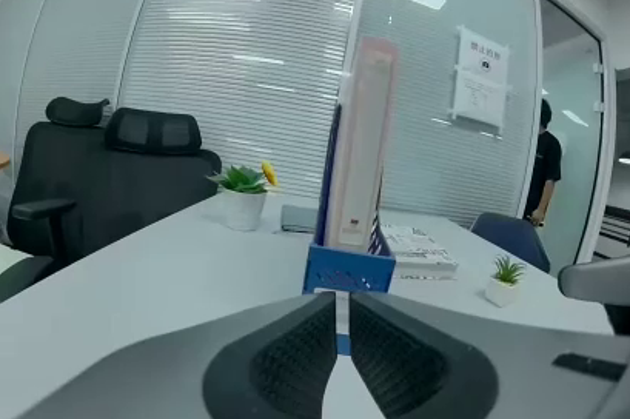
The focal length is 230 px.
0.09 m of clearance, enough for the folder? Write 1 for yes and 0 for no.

1

